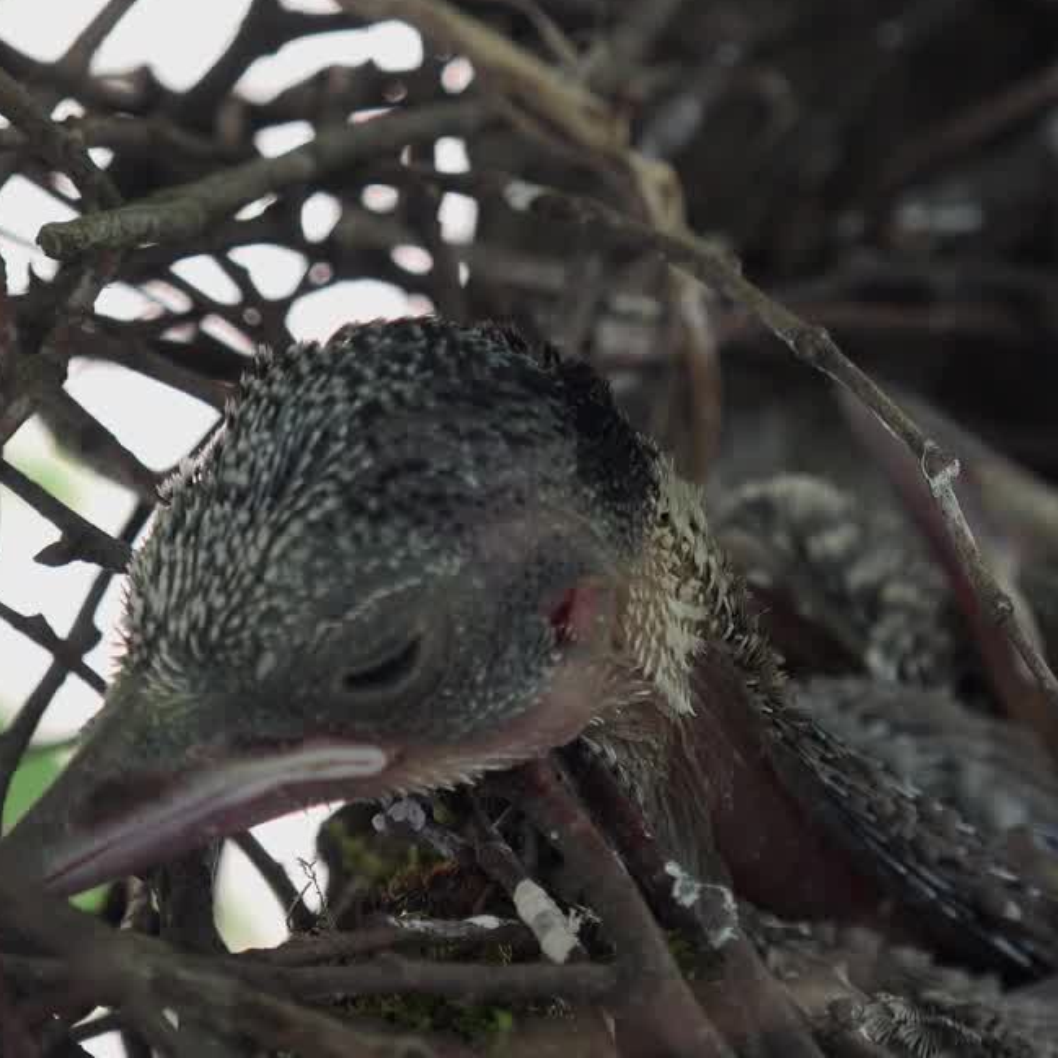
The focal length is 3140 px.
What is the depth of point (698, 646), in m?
0.22
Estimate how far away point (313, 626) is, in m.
0.20
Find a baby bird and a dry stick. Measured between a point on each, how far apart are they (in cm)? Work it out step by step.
Baby bird: pixel (481, 644), depth ~ 20.4 cm
Dry stick: pixel (825, 364), depth ~ 21.3 cm
Gap across the image ~ 3.0 cm
Depth gap = 21.3 - 20.4 = 0.9 cm
Total distance = sqrt(gap across the image**2 + depth gap**2) = sqrt(3.0**2 + 0.9**2) = 3.1 cm
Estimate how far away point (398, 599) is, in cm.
20.0
